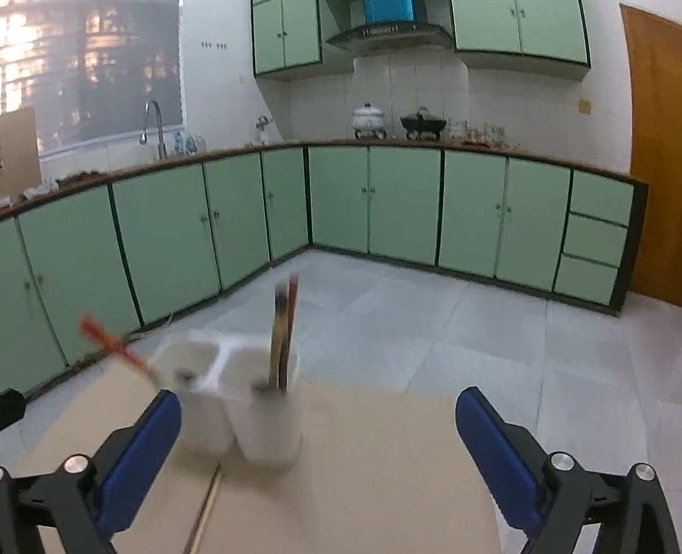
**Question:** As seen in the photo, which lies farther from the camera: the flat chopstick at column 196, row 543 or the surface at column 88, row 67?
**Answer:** the surface at column 88, row 67

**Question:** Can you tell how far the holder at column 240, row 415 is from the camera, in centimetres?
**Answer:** about 28.4 cm

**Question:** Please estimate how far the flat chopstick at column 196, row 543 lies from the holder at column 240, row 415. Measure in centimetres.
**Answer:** about 14.3 cm

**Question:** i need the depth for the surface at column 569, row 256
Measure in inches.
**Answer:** about 61.2 in

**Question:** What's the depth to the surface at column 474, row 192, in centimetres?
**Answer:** about 174.6 cm

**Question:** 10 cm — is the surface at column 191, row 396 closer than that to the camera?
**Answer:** no

